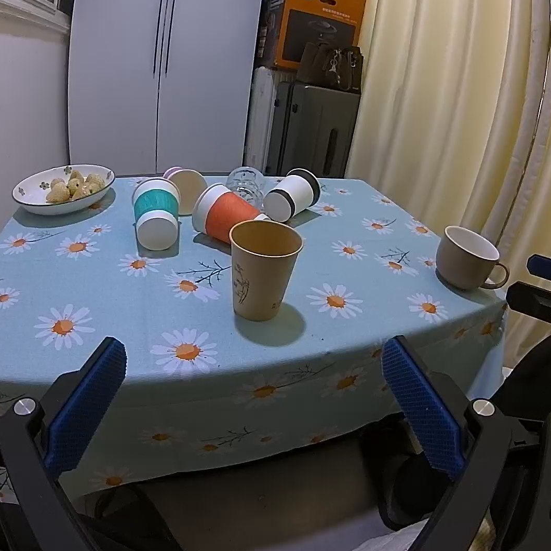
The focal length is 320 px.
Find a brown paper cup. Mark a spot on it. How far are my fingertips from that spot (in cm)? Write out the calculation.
Where the fingertips would meet: at (255, 335), depth ≈ 13.1 cm
Brown paper cup: at (270, 268), depth ≈ 28.8 cm
Ahead = object depth - fingertip depth = 28.8 - 13.1 = 15.7 cm
Right of the fingertips ≈ 1.3 cm
Down from the fingertips ≈ -2.0 cm
Distance = √(ahead² + right² + down²) = √(15.7² + 1.3² + (-2.0)²) = 15.9 cm
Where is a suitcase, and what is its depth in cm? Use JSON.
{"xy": [313, 123], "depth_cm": 131.1}
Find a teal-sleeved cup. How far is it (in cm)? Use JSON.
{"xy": [155, 198], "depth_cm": 41.4}
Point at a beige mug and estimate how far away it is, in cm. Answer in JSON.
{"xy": [466, 256], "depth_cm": 38.4}
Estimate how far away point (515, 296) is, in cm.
15.5
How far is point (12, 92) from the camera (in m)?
0.772
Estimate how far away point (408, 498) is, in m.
0.379
